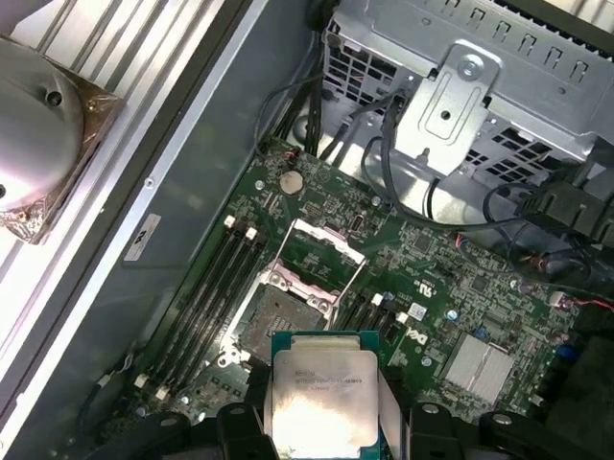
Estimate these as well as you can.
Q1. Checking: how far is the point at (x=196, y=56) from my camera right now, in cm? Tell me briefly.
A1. The depth of the point at (x=196, y=56) is 18.3 cm.

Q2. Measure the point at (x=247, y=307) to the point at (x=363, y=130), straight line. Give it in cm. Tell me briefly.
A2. The Euclidean distance from the point at (x=247, y=307) to the point at (x=363, y=130) measures 18.7 cm.

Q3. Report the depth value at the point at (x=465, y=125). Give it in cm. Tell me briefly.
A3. The range from the camera to the point at (x=465, y=125) is 24.7 cm.

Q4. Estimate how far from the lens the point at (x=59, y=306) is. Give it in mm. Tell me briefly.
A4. Relative to the camera, the point at (x=59, y=306) sits at a depth of 176 mm.

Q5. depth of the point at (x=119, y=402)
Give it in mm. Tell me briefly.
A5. Looking through the camera, the point at (x=119, y=402) is about 316 mm away.

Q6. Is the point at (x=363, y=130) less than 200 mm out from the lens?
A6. no

